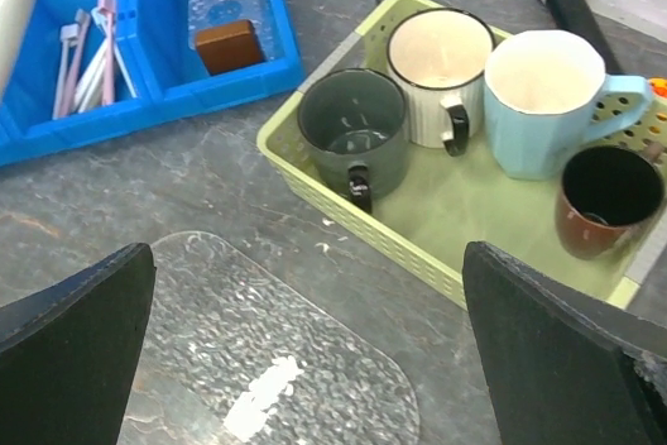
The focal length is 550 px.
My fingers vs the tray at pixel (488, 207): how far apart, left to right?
Right by 154 mm.

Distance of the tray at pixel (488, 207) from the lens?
About 475 mm.

